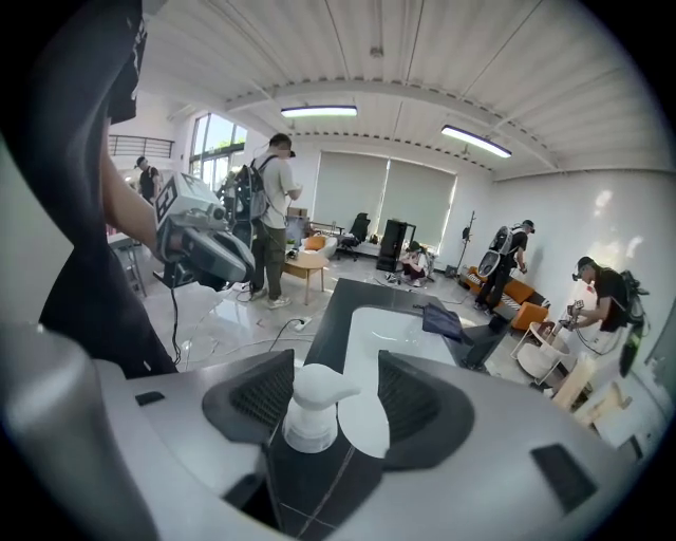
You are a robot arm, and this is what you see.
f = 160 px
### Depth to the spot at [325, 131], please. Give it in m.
3.148 meters

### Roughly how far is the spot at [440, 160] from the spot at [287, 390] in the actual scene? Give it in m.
4.694 meters

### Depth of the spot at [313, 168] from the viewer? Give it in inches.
143.0 inches

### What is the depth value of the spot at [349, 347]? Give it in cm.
35.8 centimeters

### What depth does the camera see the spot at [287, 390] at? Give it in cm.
8.4 centimeters

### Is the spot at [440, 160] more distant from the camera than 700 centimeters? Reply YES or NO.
NO

